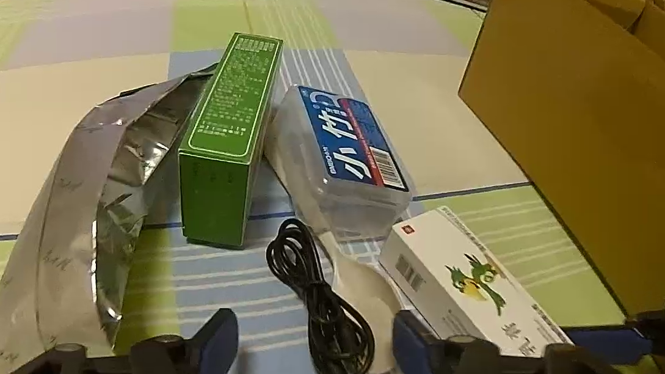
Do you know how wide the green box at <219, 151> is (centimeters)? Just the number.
3.3
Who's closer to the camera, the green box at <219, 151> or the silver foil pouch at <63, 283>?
silver foil pouch
